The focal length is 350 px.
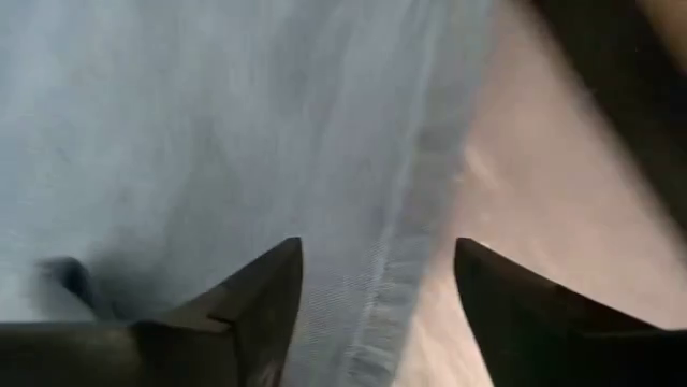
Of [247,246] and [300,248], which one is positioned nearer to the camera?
[300,248]

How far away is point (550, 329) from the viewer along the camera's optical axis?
0.203ft

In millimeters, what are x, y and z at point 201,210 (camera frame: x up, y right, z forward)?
(-7, -63, 149)

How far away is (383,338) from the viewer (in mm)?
137

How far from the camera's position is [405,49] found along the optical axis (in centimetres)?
12.4

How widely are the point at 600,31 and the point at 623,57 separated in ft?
0.04

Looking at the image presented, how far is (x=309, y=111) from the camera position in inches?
5.57

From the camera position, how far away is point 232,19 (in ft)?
0.43

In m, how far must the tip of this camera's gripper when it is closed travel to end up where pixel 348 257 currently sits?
0.04

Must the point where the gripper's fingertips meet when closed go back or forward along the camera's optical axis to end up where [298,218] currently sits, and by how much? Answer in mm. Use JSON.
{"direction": "forward", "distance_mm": 35}

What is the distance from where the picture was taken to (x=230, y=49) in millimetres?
139

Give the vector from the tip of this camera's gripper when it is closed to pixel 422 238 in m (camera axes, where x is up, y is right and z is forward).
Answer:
(0.002, 0.018, 0.022)

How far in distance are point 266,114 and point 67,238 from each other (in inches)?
4.32

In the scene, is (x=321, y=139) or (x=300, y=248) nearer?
(x=300, y=248)

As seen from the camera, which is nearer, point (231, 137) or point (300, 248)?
point (300, 248)

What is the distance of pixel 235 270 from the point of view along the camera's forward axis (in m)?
0.15

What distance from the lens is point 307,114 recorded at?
0.14 metres

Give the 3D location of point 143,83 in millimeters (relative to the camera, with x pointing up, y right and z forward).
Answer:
(47, -87, 147)

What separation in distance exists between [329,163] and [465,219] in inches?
2.26

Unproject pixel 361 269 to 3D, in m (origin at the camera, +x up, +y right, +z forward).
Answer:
(-0.031, 0.006, 0.144)

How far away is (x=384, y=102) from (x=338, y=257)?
6.5 cm

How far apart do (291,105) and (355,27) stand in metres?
0.04

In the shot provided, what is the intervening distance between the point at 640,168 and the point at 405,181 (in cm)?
8.2

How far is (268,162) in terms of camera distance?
0.473ft

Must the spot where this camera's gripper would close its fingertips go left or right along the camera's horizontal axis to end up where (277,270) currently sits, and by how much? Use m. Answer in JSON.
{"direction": "left", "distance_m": 0.026}
